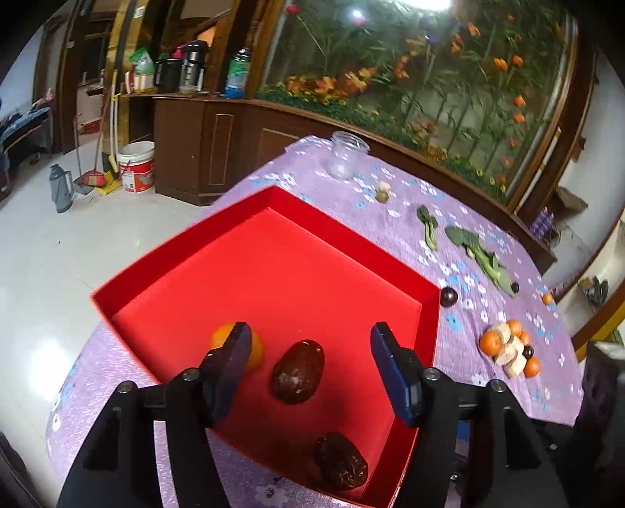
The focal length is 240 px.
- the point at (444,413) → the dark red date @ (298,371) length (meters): 0.104
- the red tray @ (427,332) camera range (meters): 0.212
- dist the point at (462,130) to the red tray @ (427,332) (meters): 1.444
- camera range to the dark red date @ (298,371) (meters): 0.142
